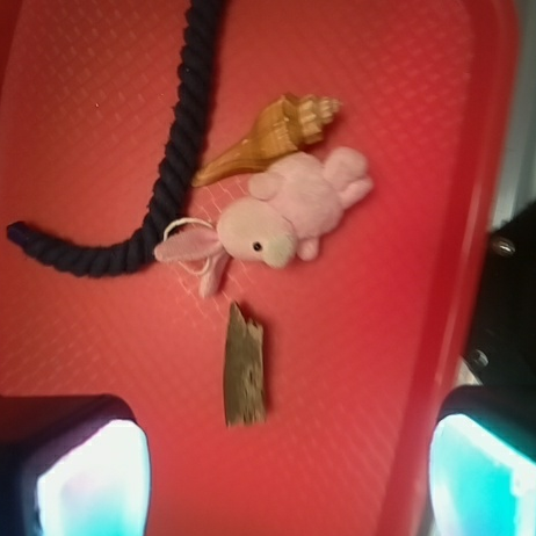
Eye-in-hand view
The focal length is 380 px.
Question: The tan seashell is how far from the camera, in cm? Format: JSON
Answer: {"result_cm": 18.2}

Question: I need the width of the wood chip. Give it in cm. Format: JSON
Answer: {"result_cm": 2.2}

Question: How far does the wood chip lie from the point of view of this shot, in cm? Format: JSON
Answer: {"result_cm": 20.5}

